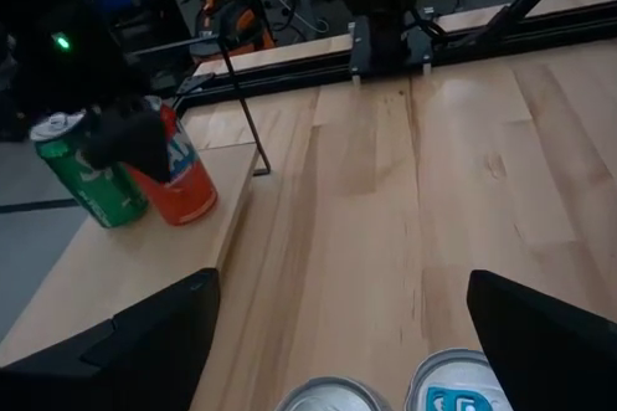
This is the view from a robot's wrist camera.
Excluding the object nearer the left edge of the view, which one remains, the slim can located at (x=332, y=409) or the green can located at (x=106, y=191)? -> The slim can.
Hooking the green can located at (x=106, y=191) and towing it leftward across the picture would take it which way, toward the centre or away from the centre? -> Away from the centre.
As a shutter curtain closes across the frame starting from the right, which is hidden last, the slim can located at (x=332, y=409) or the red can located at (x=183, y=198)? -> The red can.
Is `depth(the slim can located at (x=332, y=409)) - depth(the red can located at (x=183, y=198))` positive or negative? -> Negative.
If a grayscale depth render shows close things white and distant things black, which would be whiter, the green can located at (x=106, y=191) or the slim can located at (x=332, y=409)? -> The slim can.
